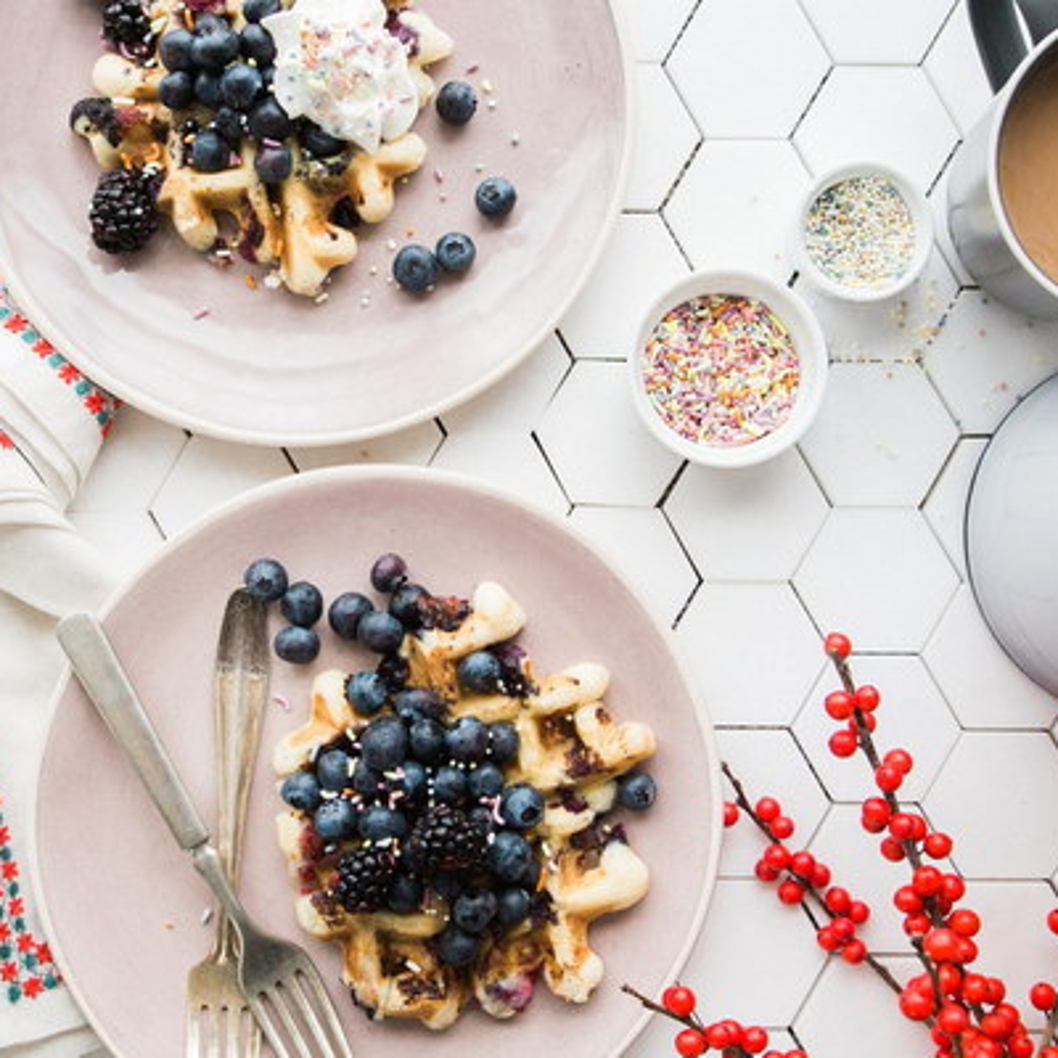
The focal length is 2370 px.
* **depth at the waffle @ x=564, y=837 (inches):** 32.0
* **sensor-to-small white bowl @ x=802, y=347 distance (inches):** 33.0
* **lens-to-bowl of colorful sprinkles @ x=728, y=368 distance (inches):** 33.1
* **depth of the fork handle @ x=130, y=726 (inches):** 31.9
* **pixel x=794, y=588 camera distance (inches):** 33.9
